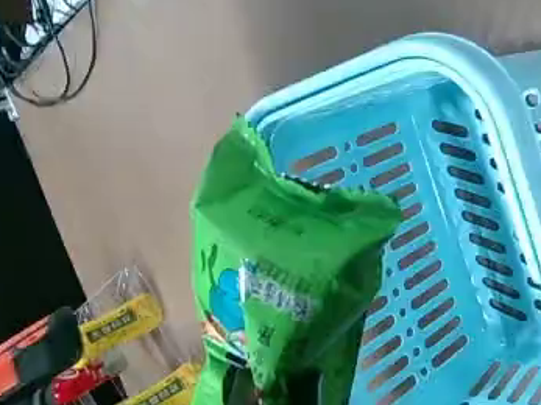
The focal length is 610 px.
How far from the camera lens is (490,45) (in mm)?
467

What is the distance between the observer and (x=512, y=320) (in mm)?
538

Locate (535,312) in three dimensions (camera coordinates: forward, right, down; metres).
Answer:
(0.516, 0.233, 0.097)

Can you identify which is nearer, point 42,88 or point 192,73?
point 192,73

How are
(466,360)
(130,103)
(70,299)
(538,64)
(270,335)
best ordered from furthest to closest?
(70,299) → (130,103) → (466,360) → (538,64) → (270,335)

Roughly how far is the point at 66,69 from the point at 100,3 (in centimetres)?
21.4

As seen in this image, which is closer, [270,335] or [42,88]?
[270,335]

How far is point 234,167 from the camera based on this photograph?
158 millimetres

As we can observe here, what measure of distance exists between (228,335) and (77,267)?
1336mm

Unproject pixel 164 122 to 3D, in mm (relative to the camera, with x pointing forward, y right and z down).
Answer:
(892, -153, -118)

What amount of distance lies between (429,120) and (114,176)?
2.290 feet

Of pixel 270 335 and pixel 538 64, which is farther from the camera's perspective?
pixel 538 64

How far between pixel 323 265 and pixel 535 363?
453mm

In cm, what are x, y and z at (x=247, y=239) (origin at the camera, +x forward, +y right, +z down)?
(14.2, -0.5, 0.8)

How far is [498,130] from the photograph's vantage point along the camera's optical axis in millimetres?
288

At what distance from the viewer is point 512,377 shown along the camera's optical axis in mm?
508

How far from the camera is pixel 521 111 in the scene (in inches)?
11.25

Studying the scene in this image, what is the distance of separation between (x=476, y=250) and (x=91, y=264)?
979 millimetres

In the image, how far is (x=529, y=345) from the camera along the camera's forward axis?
52.6cm

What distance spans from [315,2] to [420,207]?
0.750 ft

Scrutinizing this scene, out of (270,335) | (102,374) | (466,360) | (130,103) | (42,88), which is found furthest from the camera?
(42,88)

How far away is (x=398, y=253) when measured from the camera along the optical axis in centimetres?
52.2

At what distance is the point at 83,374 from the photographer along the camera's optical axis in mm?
1101
